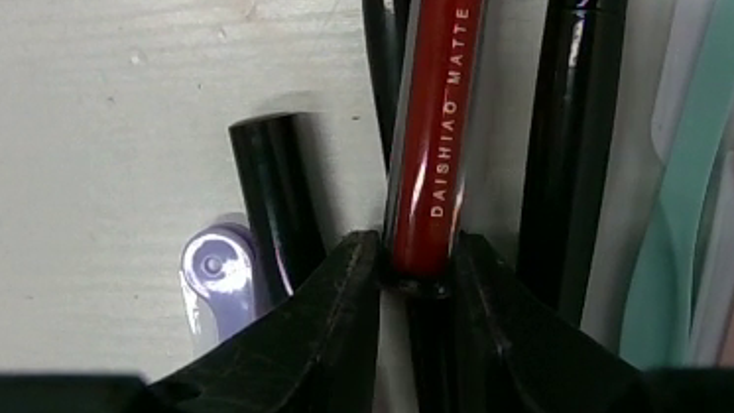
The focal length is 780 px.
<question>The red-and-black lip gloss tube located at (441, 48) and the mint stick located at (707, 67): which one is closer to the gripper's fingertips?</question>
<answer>red-and-black lip gloss tube</answer>
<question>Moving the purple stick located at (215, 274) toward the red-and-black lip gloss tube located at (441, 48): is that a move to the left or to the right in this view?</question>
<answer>right</answer>
